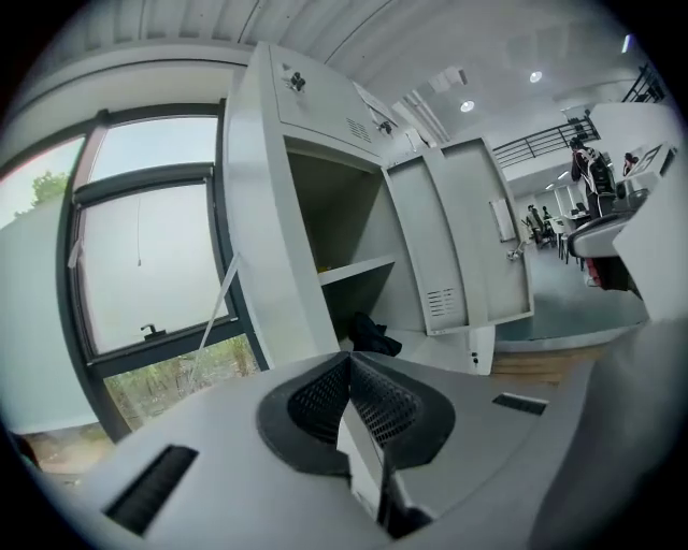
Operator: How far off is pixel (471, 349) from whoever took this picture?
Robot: Estimated at 0.590 m.
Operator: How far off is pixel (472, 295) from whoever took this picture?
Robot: Estimated at 0.293 m.
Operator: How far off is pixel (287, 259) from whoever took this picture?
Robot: Estimated at 0.170 m.
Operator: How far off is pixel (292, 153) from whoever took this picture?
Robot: Estimated at 0.219 m.
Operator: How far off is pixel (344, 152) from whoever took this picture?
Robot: Estimated at 0.262 m.
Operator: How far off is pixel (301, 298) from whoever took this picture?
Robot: Estimated at 0.172 m.
